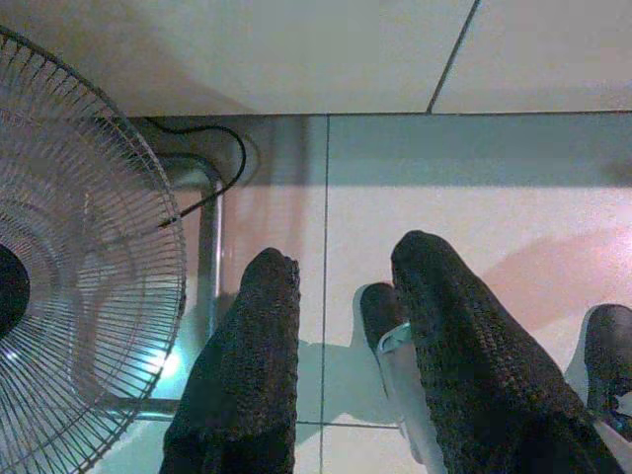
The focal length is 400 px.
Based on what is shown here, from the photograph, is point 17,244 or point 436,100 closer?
point 17,244

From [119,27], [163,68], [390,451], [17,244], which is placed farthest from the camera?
[390,451]

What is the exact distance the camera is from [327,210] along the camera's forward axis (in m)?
0.651

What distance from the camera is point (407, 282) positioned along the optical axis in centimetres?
9.0

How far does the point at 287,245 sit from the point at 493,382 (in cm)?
59.9

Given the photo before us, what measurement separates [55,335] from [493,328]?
390mm

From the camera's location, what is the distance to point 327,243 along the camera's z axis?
64.8cm

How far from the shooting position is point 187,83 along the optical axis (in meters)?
0.507

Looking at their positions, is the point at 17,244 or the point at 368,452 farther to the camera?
the point at 368,452

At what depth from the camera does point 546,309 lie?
23.91 inches

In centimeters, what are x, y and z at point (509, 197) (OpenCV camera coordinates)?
(29.8, -6.6, 62.4)

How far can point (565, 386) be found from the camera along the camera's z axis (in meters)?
0.060

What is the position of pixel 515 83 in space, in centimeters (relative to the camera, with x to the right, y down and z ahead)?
(23.3, -18.6, 46.8)

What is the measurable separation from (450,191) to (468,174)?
3.9cm

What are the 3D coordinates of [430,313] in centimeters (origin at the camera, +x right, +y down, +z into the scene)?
(2.1, 1.4, 7.7)

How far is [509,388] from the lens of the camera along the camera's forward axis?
5.8cm

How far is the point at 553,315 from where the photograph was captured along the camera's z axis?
0.606 meters

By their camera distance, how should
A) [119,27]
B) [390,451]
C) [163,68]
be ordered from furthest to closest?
[390,451] → [163,68] → [119,27]

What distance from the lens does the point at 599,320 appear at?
1.923 feet

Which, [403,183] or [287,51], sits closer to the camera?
[287,51]

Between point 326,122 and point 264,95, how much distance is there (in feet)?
0.508

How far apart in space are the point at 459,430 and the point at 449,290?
0.92 inches

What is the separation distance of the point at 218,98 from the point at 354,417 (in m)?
0.519
